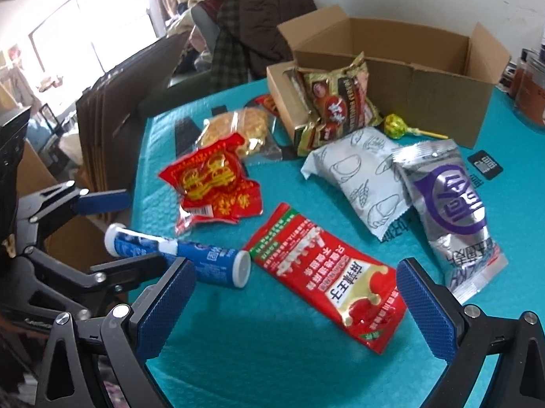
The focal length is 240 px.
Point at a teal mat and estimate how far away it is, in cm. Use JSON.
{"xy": [262, 351], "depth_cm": 13.7}
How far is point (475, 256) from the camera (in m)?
0.128
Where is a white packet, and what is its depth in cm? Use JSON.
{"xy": [361, 178], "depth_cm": 18.0}
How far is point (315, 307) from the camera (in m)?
0.153
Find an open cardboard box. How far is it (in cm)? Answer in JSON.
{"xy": [420, 84], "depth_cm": 20.5}
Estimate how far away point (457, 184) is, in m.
0.143
